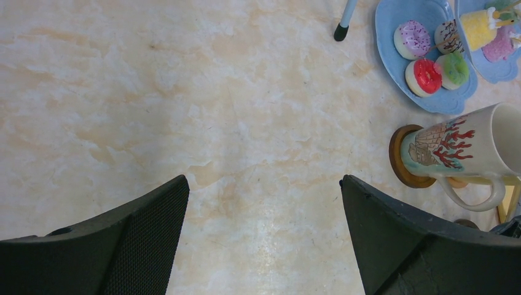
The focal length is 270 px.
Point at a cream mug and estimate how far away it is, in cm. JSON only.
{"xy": [467, 147], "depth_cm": 33.2}
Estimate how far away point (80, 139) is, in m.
0.281
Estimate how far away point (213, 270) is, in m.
0.307
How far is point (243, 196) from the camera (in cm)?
33.5
